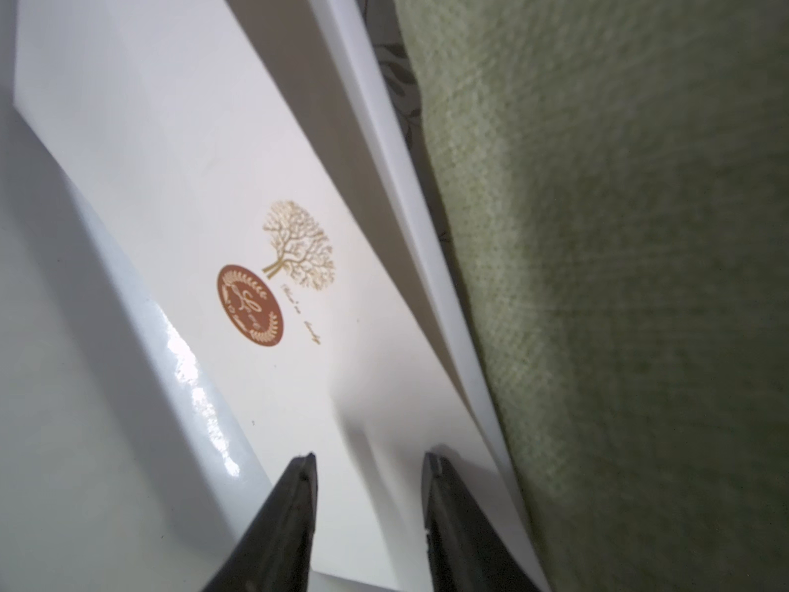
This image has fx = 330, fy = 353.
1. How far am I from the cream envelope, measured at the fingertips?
4.7 inches
